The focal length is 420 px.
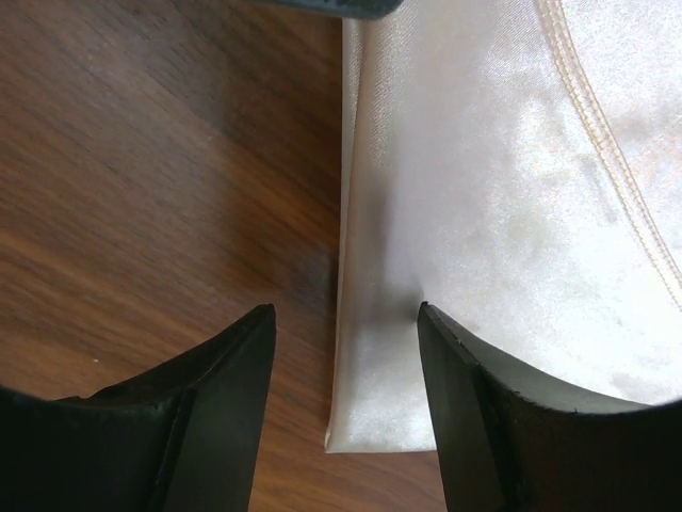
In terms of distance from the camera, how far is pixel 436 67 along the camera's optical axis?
12.8 centimetres

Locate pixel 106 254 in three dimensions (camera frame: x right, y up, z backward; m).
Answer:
(-0.089, 0.003, -0.151)

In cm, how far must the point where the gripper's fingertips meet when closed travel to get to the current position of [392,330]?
3.2

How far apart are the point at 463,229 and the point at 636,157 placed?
6.6cm

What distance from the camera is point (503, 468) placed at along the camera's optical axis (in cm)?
6.9

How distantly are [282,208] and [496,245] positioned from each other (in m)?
0.082

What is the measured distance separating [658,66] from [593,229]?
2.27 inches

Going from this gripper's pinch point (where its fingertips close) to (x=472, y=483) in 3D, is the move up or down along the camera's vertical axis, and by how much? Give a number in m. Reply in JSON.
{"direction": "down", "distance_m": 0.028}

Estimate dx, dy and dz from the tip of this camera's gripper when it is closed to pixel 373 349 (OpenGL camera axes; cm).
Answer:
(1.1, -1.8, -2.4)

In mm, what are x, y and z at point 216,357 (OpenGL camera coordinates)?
(-30, -21, -94)

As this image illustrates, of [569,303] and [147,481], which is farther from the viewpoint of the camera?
[569,303]

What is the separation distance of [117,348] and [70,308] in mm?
24

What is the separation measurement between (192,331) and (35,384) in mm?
75

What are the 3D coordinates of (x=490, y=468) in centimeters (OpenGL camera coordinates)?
(2.5, -3.7, -7.4)

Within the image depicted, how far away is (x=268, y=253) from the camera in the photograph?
0.513ft

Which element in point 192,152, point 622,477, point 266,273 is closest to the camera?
point 622,477

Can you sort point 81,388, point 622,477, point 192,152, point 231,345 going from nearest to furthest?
1. point 622,477
2. point 231,345
3. point 192,152
4. point 81,388

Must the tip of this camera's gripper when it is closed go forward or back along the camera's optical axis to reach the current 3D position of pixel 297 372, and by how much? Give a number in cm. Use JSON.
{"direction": "forward", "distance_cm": 3.8}

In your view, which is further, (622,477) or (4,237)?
(4,237)

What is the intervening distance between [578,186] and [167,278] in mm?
156

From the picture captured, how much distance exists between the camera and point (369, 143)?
0.137 metres

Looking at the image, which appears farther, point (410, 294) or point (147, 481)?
point (410, 294)

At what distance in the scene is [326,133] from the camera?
0.137 metres

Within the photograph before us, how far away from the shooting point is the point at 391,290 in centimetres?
16.7

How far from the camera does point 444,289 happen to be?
6.67 inches

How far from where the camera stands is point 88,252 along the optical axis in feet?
0.492

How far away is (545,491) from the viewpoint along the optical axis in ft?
0.197
